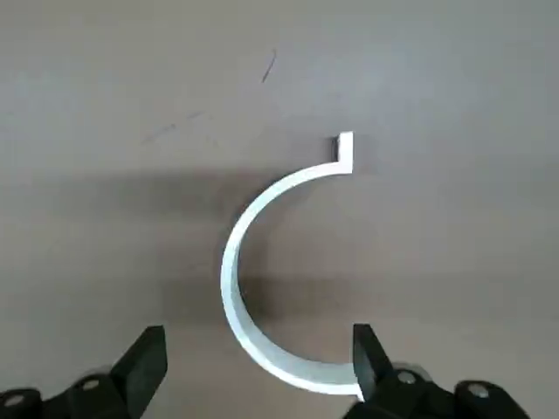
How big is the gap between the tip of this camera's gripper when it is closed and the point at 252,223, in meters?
0.085

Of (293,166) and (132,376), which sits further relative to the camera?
(293,166)

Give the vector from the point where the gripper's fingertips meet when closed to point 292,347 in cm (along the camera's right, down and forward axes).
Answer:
(1.7, 4.4, 8.6)

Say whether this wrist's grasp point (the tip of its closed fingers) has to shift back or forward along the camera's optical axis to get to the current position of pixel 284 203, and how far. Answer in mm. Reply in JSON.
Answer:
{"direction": "forward", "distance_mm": 67}

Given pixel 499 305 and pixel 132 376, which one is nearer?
pixel 132 376

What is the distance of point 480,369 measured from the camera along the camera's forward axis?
23.9cm

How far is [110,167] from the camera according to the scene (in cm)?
22.2

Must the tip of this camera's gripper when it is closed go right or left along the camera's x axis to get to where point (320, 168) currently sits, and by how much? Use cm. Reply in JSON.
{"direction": "right", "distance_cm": 3.3}

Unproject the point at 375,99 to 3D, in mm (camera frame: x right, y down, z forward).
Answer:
(59, -69, 209)

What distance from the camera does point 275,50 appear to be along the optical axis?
0.674ft

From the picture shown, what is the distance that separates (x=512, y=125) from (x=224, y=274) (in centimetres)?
20.1

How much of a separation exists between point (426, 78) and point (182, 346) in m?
0.244

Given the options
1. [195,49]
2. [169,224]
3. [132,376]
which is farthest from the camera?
[169,224]

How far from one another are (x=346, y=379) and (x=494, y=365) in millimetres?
107

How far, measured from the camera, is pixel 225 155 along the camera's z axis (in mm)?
219

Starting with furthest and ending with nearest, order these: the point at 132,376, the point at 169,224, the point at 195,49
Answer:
the point at 169,224 > the point at 195,49 > the point at 132,376

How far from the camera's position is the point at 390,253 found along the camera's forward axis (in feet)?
0.744

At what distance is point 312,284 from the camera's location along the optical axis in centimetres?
23.3

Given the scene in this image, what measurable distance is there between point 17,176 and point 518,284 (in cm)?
34.6

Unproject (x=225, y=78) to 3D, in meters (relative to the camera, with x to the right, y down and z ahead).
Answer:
(-0.034, -0.083, 0.210)

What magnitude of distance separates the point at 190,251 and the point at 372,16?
188mm

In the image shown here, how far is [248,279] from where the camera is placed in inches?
9.19

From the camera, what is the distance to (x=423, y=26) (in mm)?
200

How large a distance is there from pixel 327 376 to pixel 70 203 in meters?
0.212

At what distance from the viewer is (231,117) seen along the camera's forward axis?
21.4 cm

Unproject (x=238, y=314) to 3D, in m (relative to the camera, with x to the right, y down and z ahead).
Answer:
(-0.028, 0.067, 0.218)
